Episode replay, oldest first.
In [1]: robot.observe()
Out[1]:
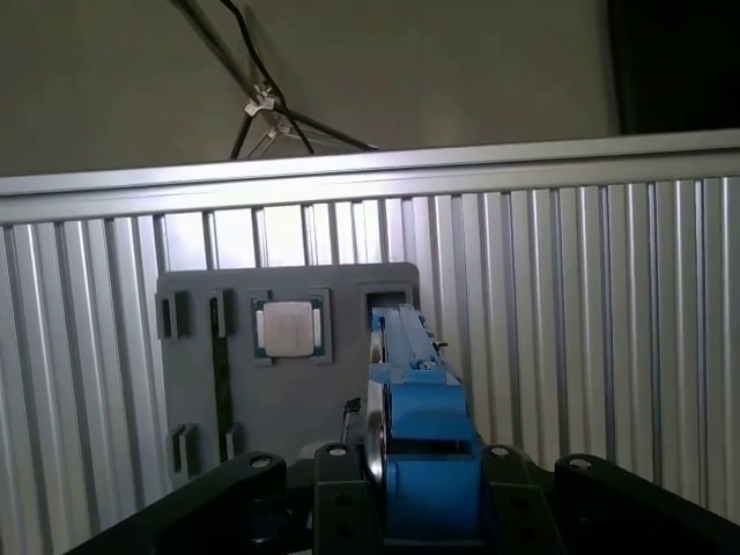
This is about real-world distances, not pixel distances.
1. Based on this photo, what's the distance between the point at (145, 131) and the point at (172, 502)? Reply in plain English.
Looks like 1.262 metres.
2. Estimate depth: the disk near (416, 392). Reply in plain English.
Somewhere near 0.121 metres.
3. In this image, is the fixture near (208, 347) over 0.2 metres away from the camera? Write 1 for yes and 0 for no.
1
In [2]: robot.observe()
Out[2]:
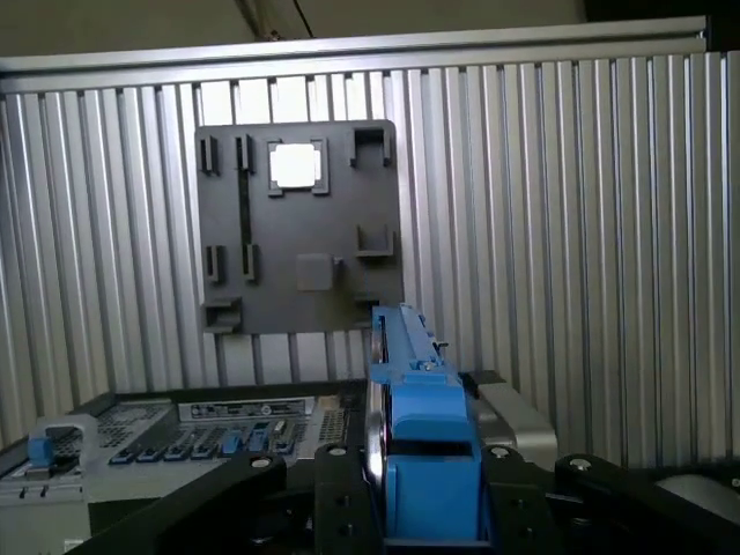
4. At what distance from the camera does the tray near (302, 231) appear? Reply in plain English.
Approximately 0.476 metres.
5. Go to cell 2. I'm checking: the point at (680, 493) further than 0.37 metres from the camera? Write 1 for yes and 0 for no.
1
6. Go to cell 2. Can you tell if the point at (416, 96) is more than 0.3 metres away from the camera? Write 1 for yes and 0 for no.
1
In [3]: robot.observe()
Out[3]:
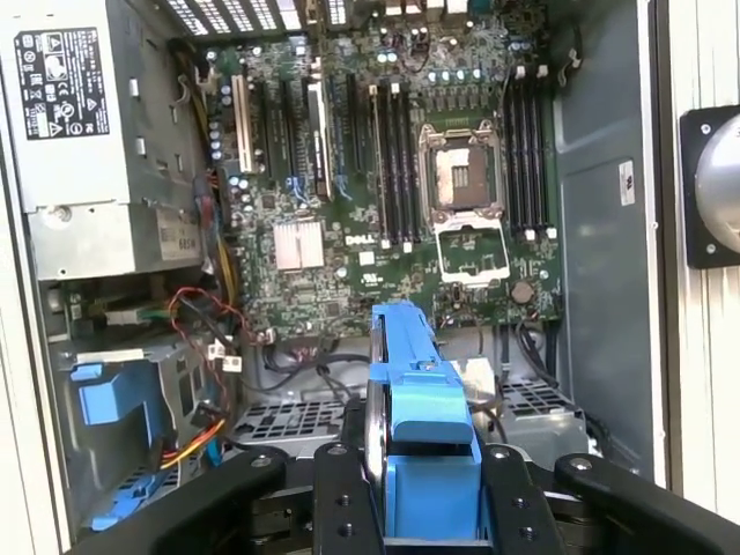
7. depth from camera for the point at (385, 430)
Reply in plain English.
The point at (385, 430) sits about 0.113 metres away.
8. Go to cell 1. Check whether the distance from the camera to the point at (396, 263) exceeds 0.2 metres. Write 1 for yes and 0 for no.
1
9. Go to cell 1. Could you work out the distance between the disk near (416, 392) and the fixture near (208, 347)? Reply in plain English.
roughly 0.271 metres
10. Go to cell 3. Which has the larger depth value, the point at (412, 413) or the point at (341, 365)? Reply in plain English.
The point at (341, 365), it's more distant.
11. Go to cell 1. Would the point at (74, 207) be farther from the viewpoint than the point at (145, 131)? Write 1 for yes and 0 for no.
0
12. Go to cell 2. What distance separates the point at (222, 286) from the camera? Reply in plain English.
The depth is 0.470 metres.
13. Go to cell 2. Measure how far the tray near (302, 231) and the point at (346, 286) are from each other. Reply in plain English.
Somewhere around 0.072 metres.
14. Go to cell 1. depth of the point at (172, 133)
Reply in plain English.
It's about 1.153 metres away.
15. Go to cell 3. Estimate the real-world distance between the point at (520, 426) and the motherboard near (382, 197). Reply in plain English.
Around 0.238 metres, point to point.
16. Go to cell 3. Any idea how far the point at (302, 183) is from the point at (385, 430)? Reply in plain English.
About 0.357 metres, straight-line.
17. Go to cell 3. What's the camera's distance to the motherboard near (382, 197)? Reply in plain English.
I'd estimate 0.438 metres.
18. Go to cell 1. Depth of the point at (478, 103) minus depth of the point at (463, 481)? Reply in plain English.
The point at (478, 103) is farther by 1.059 metres.
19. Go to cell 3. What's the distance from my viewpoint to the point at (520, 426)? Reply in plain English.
The point at (520, 426) sits about 0.378 metres away.
